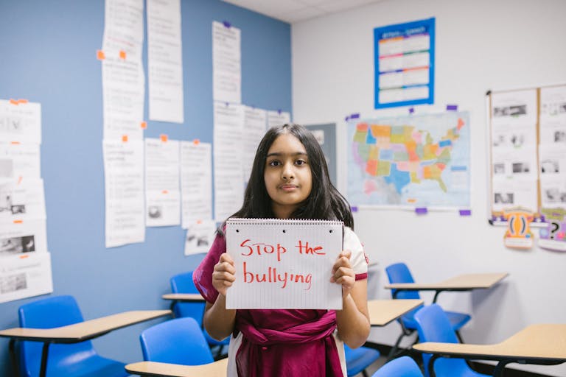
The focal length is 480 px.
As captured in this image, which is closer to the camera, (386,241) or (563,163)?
(563,163)

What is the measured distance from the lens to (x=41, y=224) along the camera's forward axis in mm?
2719

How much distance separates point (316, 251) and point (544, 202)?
9.17ft

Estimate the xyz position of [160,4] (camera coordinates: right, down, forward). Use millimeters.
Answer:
(-870, -1309, 3424)

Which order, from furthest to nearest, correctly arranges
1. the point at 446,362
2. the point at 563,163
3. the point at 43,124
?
the point at 563,163 → the point at 43,124 → the point at 446,362

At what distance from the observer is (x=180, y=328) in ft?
6.89

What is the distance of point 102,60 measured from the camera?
9.97 feet

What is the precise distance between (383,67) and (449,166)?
100 centimetres

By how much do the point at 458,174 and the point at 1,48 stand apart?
122 inches

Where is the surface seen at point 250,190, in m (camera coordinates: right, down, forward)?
(-0.08, 0.00, 1.25)

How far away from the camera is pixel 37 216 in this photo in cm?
270

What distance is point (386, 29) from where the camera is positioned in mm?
4004

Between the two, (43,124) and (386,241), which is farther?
(386,241)

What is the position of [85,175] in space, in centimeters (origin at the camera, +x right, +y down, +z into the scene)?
(-120, -8, 295)

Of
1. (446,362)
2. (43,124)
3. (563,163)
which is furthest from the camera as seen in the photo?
(563,163)

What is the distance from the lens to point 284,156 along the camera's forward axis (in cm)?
118

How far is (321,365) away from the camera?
1139mm

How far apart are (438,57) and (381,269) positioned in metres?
1.79

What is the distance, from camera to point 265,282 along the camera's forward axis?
3.60ft

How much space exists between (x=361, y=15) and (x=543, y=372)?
308 centimetres

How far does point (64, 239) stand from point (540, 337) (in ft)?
8.29

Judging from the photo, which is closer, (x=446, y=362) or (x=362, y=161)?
(x=446, y=362)

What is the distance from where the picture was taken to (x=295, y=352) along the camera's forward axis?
1125 millimetres
